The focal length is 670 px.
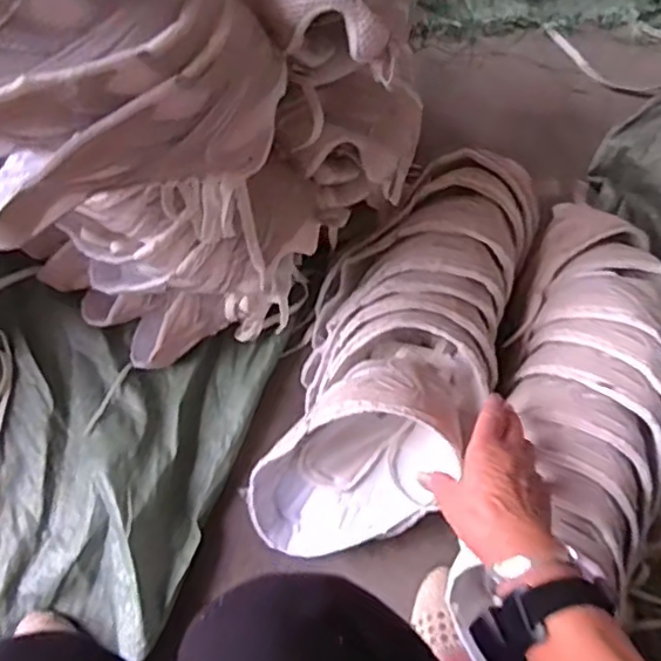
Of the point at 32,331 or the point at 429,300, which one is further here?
the point at 32,331

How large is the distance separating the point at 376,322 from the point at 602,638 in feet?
1.074

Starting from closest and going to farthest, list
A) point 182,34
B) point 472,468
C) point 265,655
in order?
point 265,655, point 182,34, point 472,468

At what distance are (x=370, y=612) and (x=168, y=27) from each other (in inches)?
13.55

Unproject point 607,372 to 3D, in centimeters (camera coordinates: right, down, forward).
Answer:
(25.0, 3.8, 60.2)

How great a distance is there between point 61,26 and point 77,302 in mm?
439

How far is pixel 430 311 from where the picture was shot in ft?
1.972

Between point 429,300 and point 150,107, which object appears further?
point 429,300

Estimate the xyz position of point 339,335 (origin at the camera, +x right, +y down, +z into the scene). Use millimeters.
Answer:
(8, 5, 638)

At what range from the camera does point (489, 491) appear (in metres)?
0.478

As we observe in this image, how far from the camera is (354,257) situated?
663 millimetres

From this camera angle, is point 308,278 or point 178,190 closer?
point 178,190

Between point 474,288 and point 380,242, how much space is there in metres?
0.104

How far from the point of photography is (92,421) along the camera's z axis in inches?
27.70

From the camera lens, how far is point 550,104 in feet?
2.726

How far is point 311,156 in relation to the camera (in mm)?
532

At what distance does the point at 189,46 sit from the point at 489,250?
36.0 centimetres

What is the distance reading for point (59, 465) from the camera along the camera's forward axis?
706mm

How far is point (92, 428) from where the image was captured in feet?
2.306

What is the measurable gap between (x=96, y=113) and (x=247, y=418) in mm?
394

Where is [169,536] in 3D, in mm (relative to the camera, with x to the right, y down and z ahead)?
(-161, 206, 668)

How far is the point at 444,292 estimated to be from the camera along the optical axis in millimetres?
618

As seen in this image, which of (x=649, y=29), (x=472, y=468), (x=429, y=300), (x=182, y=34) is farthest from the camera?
(x=649, y=29)
